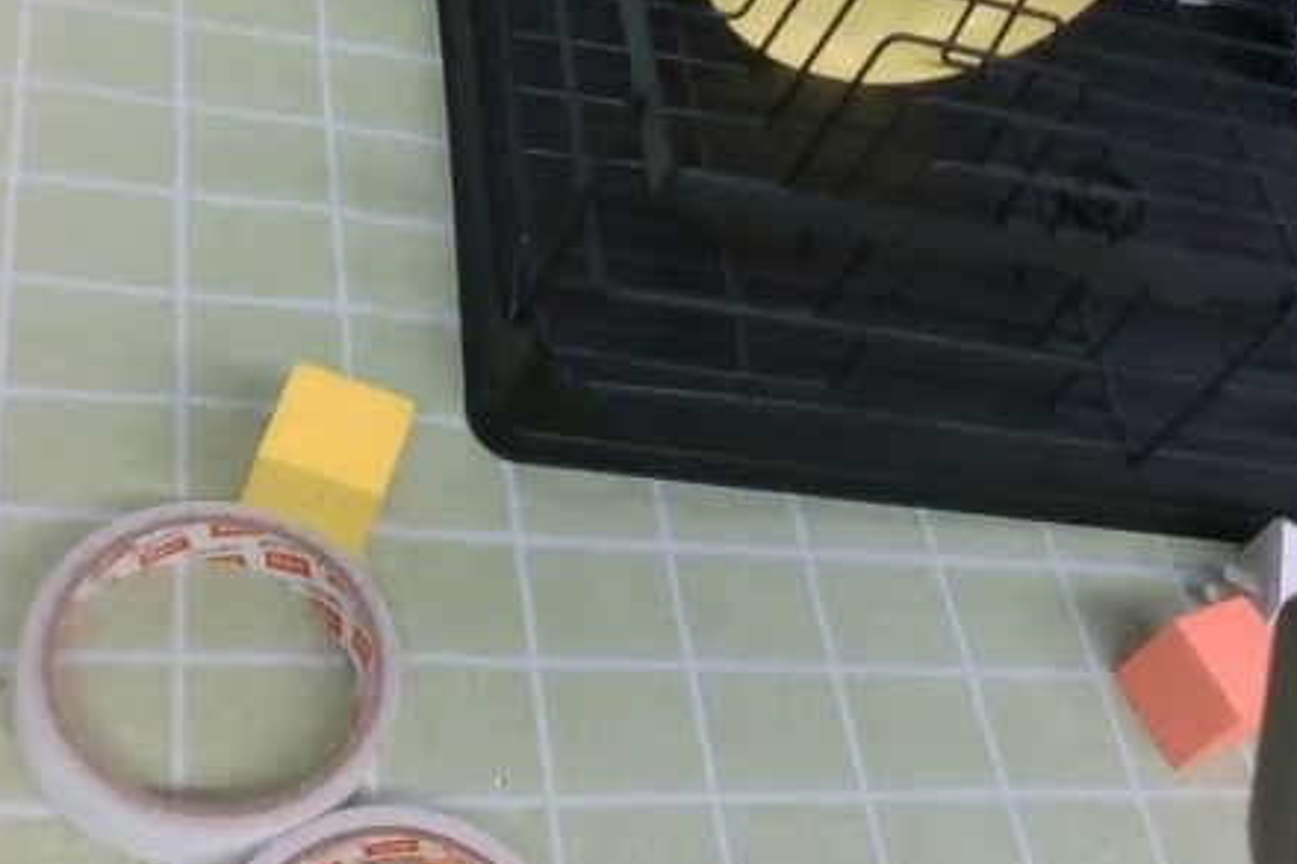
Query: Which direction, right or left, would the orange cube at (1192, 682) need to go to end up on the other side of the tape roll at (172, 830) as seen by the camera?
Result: Left
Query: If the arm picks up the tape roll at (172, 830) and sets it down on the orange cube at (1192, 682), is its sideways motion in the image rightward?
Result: Yes
